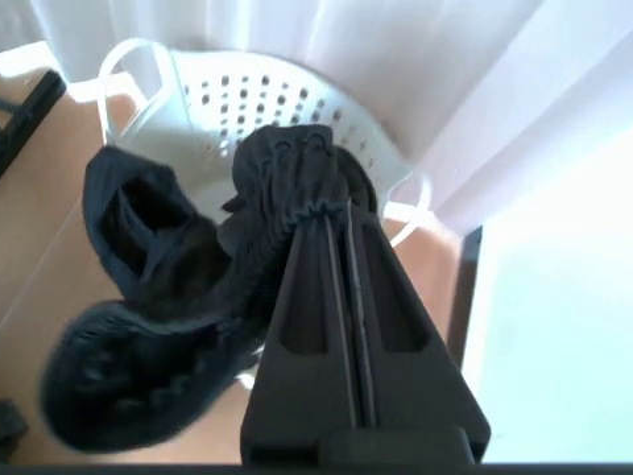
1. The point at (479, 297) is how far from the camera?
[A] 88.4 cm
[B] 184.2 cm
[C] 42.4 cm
A
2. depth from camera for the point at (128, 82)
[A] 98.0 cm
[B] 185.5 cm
A
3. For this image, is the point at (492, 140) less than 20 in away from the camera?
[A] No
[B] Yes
A
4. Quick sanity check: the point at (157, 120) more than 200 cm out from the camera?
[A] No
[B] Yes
A
